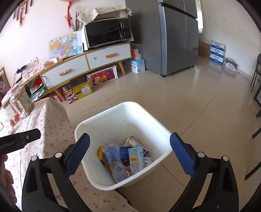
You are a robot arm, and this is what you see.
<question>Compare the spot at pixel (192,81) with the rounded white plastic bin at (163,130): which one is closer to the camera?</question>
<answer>the rounded white plastic bin at (163,130)</answer>
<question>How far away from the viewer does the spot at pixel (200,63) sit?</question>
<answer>approx. 1.372 meters</answer>
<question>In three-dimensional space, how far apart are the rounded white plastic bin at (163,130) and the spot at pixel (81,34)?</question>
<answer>approx. 1.150 meters</answer>
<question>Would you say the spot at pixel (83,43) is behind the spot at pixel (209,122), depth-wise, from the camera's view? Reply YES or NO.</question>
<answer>YES</answer>
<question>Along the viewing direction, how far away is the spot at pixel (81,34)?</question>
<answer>approx. 0.770 meters</answer>
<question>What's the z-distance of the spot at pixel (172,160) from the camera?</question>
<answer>approx. 0.401 meters</answer>
